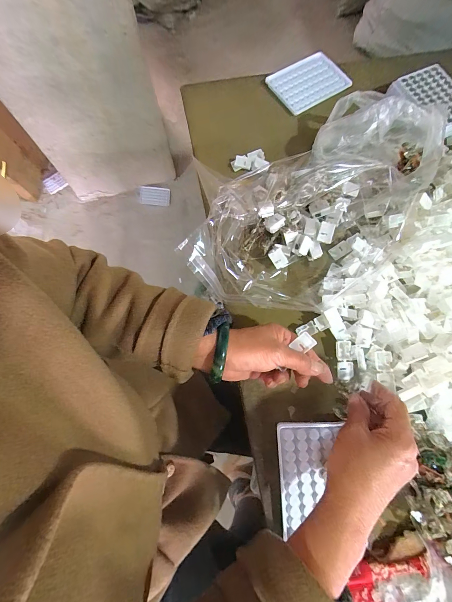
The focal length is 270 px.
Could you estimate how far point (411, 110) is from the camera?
35.1 cm

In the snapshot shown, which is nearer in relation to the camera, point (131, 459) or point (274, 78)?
point (131, 459)

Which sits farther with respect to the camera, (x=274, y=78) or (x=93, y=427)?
(x=274, y=78)

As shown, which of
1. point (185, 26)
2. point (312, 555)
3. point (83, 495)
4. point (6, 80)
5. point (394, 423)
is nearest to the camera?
point (83, 495)

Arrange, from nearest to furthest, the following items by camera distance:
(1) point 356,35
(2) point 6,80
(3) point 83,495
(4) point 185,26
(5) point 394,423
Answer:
(3) point 83,495, (5) point 394,423, (2) point 6,80, (4) point 185,26, (1) point 356,35

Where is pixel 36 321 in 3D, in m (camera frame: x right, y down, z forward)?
(-0.126, 0.014, 0.180)

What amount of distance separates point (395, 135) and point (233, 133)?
0.907ft

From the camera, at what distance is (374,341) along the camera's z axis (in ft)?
1.179

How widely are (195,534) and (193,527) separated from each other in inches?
0.46

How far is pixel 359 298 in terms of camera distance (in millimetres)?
362

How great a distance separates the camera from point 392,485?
0.242 metres

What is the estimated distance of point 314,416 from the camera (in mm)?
349

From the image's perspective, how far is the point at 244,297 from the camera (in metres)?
0.340

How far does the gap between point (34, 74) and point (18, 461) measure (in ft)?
3.067

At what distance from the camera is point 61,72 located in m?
0.702

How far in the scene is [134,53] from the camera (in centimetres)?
70.8

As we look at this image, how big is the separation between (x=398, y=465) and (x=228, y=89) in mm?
594

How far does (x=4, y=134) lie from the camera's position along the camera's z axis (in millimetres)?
1001

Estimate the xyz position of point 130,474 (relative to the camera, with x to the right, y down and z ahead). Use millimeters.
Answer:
(-77, 139, 218)

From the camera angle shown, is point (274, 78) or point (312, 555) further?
point (274, 78)

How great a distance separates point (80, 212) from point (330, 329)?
118.1 cm

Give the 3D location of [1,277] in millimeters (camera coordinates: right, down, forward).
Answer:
(-138, -14, 167)

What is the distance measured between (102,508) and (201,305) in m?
0.191
